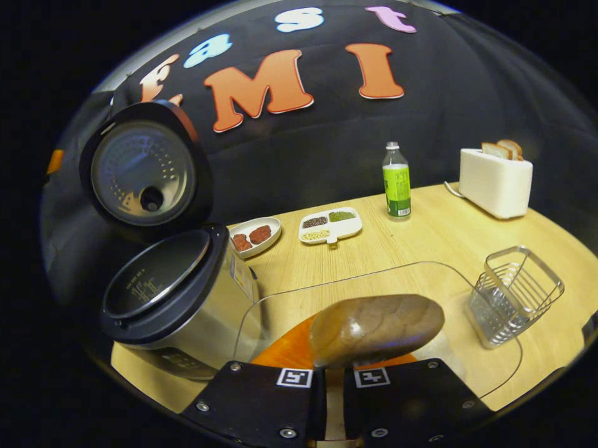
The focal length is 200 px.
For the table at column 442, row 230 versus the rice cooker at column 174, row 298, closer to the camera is the rice cooker.
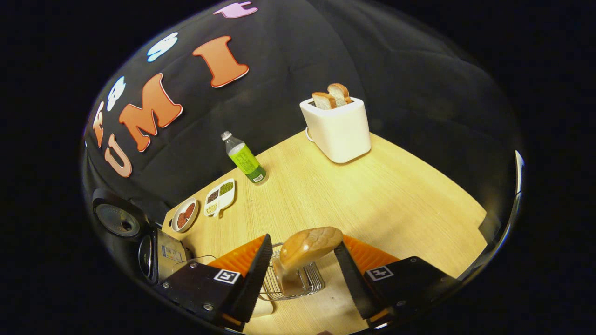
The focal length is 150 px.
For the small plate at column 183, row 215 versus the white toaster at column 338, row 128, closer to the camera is the white toaster.
